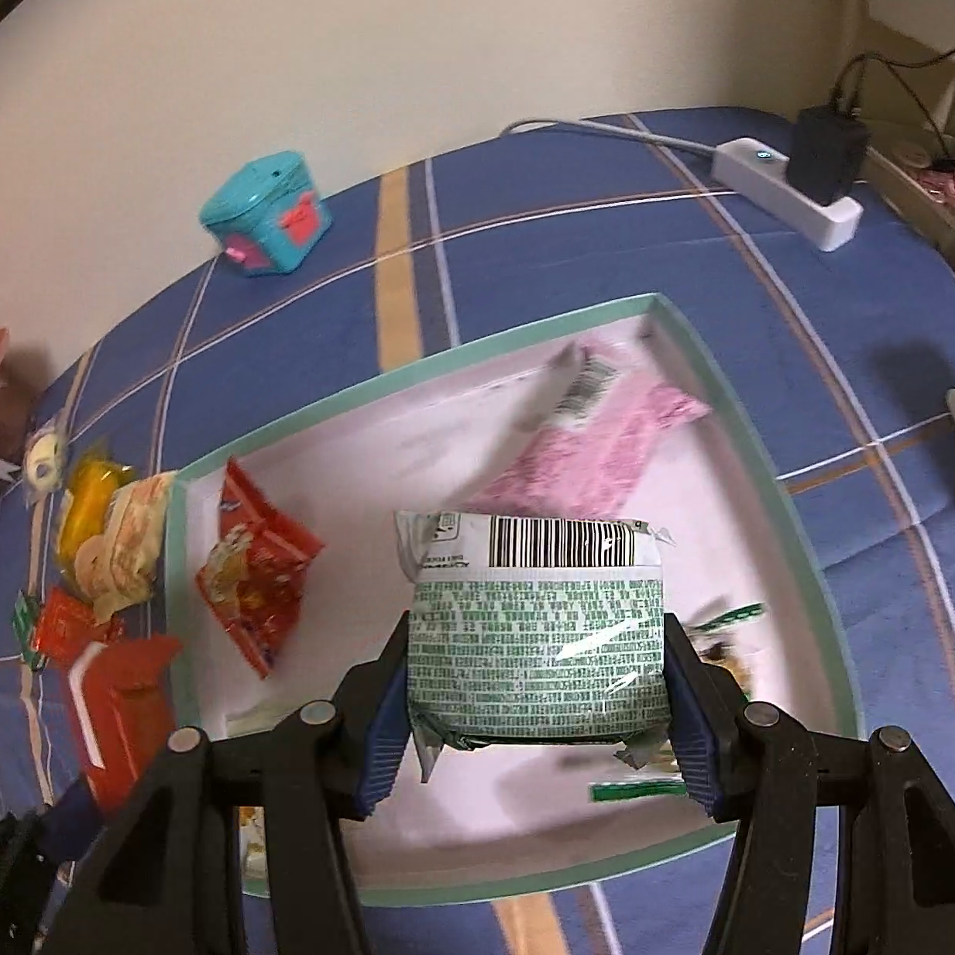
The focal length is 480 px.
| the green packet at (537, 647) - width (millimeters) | 55 |
